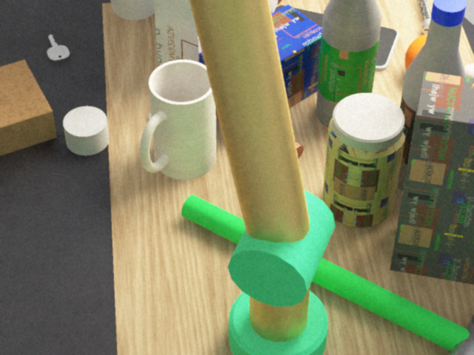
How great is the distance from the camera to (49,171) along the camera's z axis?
1175 mm

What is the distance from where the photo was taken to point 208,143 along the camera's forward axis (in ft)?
3.750

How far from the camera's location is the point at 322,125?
122.3 cm

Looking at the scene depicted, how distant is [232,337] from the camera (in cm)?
99.6

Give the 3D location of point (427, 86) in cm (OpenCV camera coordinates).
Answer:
(16.5, -7.8, 95.4)

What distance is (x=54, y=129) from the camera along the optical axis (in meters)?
1.199

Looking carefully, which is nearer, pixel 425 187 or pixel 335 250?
pixel 425 187

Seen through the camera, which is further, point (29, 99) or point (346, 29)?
point (29, 99)

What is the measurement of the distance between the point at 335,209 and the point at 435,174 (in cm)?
16.0

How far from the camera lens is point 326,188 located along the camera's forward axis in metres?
1.111

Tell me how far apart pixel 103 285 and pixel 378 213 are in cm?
28.1

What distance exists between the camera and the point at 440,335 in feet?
3.305

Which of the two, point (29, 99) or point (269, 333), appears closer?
point (269, 333)

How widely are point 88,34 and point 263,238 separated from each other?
1.753 ft

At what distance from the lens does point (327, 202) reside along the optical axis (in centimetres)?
111.7

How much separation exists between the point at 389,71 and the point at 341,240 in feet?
0.872

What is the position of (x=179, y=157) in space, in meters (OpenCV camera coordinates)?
(-0.059, -0.020, 1.142)
